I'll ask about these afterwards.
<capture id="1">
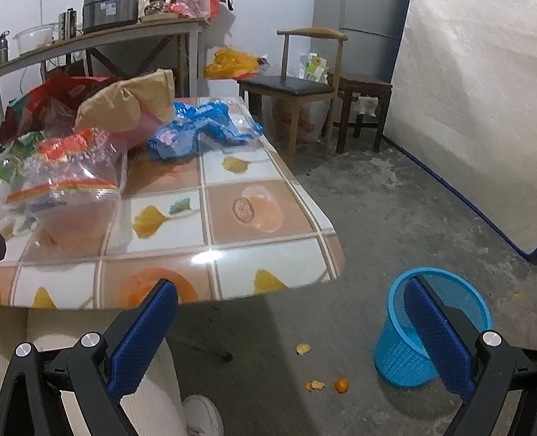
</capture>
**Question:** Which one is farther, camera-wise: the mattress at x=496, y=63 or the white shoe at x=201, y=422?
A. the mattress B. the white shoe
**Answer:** A.

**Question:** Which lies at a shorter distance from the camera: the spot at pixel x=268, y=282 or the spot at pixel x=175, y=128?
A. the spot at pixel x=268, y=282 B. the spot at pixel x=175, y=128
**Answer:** A.

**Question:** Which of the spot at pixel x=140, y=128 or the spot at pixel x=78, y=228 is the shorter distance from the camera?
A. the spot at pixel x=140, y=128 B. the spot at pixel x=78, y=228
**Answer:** B.

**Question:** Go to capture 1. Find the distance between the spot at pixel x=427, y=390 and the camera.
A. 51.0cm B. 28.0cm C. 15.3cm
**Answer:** A.

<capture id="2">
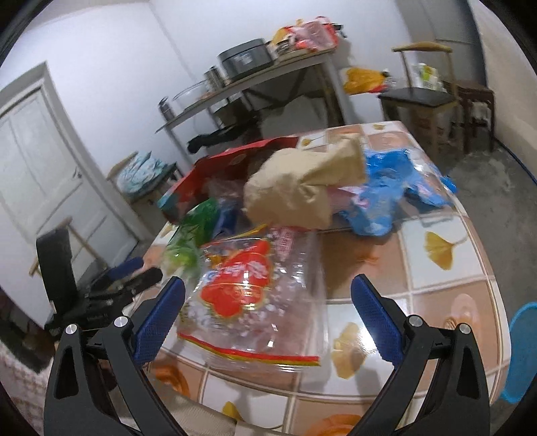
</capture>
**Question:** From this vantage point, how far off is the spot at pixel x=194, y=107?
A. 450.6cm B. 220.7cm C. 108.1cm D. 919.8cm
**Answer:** C.

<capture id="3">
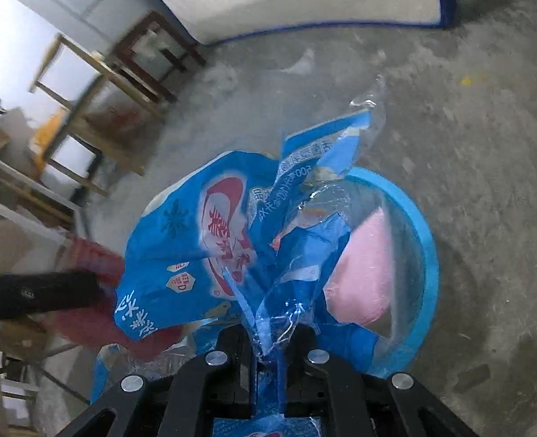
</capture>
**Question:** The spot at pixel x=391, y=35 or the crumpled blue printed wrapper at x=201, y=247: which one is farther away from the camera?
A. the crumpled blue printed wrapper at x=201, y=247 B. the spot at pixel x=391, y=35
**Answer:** B.

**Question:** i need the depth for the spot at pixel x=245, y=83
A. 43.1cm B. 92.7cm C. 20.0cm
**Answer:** B.

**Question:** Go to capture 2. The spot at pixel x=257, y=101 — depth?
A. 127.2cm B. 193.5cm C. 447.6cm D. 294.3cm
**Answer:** B.

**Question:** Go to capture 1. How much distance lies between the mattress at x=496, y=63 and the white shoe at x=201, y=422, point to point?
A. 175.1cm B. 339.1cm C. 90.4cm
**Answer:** A.

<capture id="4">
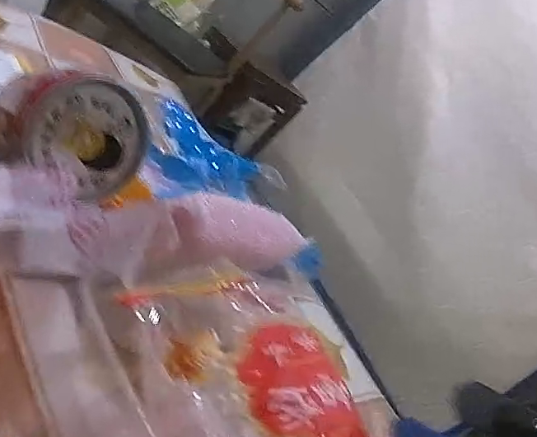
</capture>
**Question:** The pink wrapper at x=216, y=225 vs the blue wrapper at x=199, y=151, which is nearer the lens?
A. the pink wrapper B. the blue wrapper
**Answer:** A.

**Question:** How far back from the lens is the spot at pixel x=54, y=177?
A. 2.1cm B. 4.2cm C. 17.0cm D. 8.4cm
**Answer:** C.

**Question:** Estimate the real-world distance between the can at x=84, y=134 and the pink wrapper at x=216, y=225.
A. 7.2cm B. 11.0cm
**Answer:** A.

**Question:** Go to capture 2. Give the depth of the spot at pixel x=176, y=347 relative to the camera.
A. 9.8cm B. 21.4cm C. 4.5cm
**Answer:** B.

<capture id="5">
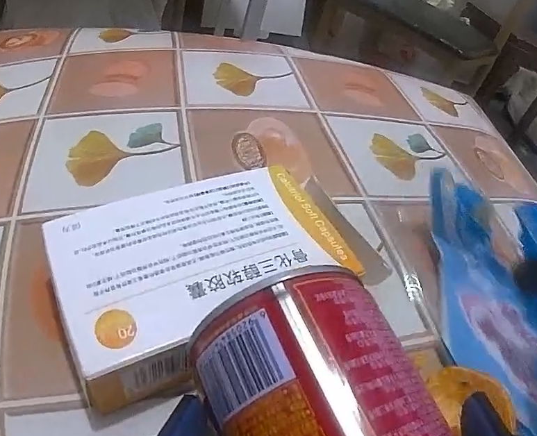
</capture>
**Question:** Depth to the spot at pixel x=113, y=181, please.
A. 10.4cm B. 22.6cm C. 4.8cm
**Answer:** B.

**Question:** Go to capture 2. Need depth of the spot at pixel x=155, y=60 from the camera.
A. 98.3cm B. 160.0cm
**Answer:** B.

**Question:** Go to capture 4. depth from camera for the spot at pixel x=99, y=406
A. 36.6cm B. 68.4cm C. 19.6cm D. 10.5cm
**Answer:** C.

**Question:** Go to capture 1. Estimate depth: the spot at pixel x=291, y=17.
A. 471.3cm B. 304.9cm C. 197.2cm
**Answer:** C.

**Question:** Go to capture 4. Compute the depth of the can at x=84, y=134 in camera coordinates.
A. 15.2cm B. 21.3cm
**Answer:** B.

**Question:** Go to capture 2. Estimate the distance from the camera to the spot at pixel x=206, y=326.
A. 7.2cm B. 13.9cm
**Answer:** B.

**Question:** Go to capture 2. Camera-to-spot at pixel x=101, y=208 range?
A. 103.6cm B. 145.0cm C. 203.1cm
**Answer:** B.

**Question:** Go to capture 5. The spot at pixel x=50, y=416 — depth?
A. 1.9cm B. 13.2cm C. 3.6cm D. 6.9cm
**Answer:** B.

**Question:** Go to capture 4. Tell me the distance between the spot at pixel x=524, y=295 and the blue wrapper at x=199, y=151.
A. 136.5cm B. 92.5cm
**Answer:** A.

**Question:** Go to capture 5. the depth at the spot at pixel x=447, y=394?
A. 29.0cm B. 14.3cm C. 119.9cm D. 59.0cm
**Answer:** B.

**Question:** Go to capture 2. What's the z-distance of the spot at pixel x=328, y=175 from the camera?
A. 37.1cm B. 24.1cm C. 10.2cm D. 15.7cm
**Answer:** D.

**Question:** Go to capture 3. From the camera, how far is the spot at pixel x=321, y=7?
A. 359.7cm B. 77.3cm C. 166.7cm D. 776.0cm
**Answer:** B.

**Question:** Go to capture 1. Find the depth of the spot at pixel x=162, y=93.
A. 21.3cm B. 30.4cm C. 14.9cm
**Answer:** B.

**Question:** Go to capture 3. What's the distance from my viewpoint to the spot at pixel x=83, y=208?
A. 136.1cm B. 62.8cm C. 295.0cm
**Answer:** A.

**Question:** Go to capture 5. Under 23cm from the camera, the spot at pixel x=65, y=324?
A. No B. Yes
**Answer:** B.

